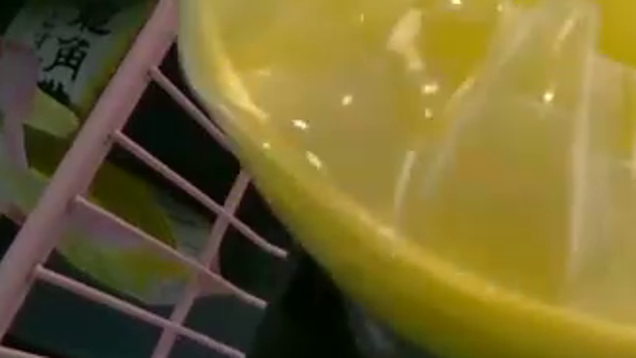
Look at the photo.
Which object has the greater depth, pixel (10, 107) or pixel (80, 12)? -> pixel (80, 12)
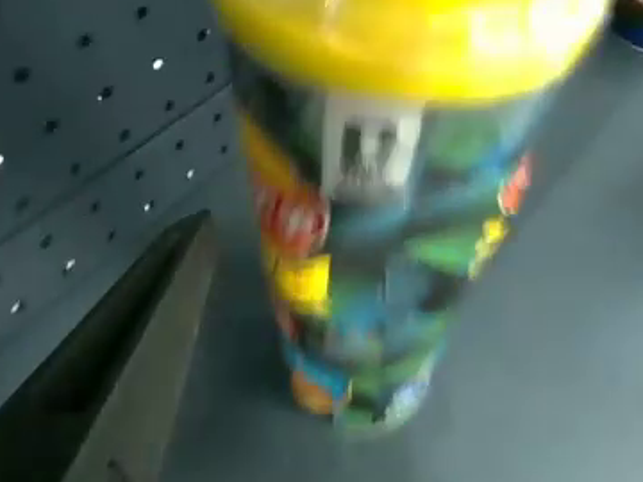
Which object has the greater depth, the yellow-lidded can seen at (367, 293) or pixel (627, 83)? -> pixel (627, 83)
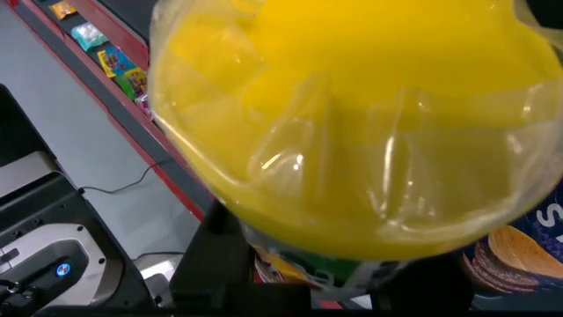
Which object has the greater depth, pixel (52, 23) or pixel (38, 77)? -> pixel (38, 77)
